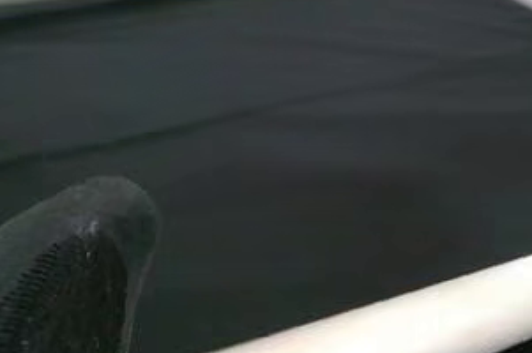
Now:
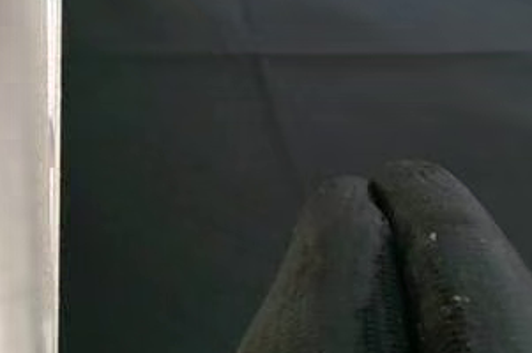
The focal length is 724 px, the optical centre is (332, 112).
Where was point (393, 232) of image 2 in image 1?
on the gripper
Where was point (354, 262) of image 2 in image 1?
on the gripper
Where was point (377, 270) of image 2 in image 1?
on the gripper
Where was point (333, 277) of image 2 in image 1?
on the gripper
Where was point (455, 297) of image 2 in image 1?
on the gripper
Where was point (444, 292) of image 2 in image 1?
on the gripper
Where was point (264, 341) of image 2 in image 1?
on the gripper
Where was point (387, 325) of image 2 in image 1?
on the gripper
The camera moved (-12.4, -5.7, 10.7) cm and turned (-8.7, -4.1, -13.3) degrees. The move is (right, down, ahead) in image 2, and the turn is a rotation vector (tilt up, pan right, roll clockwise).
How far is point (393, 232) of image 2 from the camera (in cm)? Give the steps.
In image 1: it moves with the camera, so can't triangulate
Depth: about 7.7 cm
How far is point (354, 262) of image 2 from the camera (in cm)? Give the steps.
In image 1: it moves with the camera, so can't triangulate
Depth: about 7.0 cm
